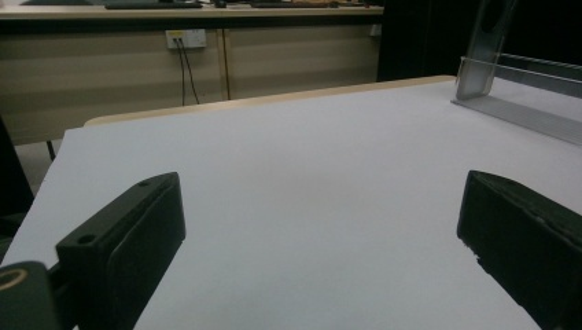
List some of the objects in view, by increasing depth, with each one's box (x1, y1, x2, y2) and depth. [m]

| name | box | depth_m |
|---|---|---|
| wooden desk | [4, 81, 582, 330] | 0.253 |
| clear acrylic stand | [453, 0, 582, 146] | 0.398 |
| wooden desk | [0, 6, 382, 144] | 1.204 |
| white power outlet | [166, 29, 206, 50] | 1.337 |

